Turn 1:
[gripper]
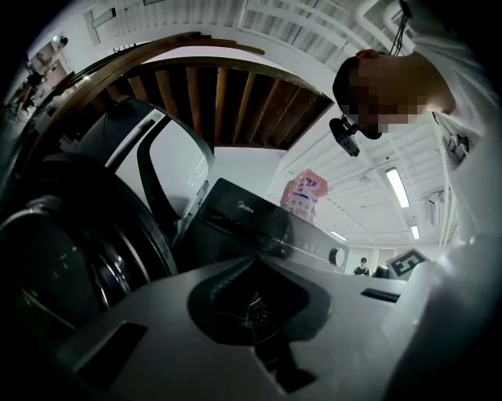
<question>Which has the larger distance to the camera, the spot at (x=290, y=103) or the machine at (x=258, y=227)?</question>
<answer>The spot at (x=290, y=103) is deeper.</answer>
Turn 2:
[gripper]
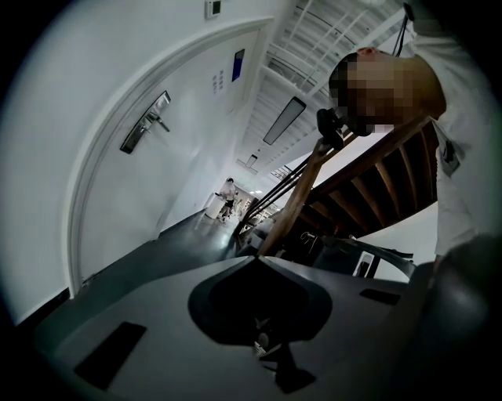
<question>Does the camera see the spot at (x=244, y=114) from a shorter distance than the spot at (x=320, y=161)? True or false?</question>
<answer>false</answer>
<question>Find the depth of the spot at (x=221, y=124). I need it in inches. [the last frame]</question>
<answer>The depth is 47.6 in.</answer>
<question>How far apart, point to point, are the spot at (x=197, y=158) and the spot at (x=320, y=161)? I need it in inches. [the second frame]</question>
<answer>approx 58.8 in</answer>
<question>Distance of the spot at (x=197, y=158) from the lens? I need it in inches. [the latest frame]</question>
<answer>The spot at (x=197, y=158) sits about 47.7 in away.</answer>
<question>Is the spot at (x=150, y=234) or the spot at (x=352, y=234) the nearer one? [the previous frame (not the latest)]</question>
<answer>The spot at (x=150, y=234), I think.</answer>
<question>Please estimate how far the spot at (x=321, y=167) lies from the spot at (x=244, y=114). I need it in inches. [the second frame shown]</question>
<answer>Roughly 58.0 in.</answer>
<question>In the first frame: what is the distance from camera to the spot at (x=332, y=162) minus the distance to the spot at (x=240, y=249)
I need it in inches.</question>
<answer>67.2 in, approximately.</answer>
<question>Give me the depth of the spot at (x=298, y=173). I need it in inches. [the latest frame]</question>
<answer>The camera is 71.0 in from the spot at (x=298, y=173).</answer>
